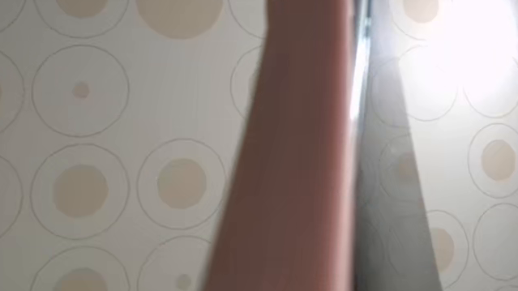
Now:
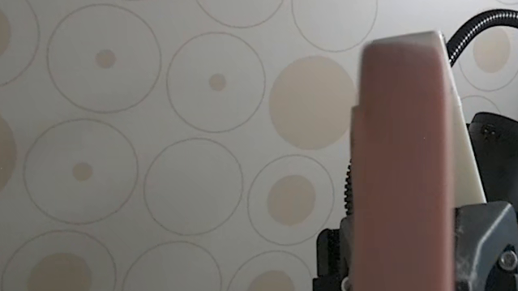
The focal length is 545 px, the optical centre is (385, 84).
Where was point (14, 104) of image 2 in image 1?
out of view
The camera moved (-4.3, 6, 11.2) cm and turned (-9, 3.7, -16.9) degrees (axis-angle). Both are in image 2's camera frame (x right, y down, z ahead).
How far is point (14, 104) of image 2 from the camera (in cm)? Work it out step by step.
Same point in image 1: out of view, so can't triangulate
Depth: about 53.5 cm
